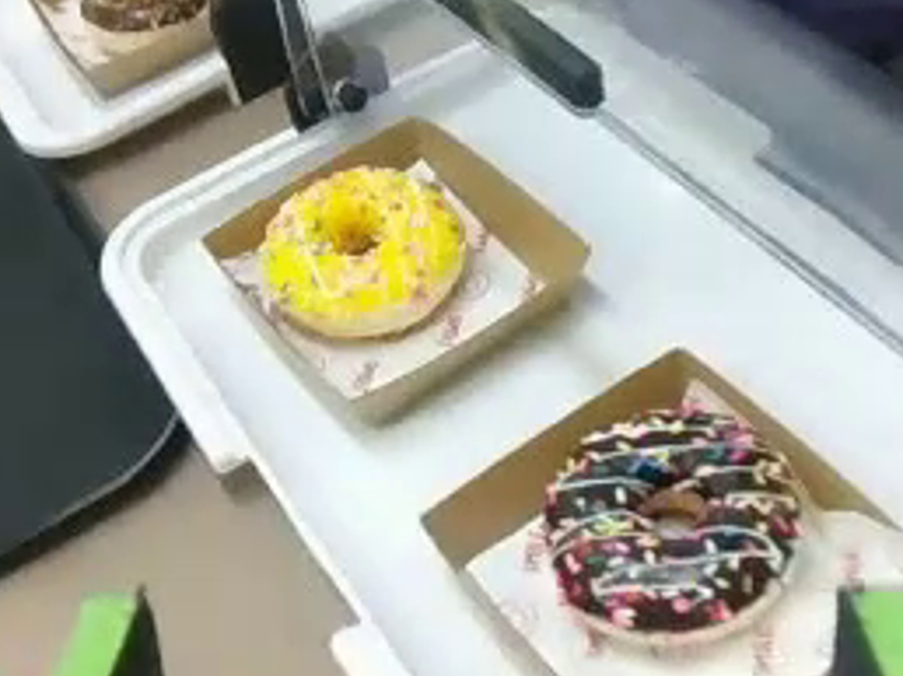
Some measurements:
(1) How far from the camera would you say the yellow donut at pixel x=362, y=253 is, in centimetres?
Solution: I'd estimate 56.5 cm.
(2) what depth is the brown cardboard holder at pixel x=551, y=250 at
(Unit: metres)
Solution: Roughly 0.569 m from the viewpoint.
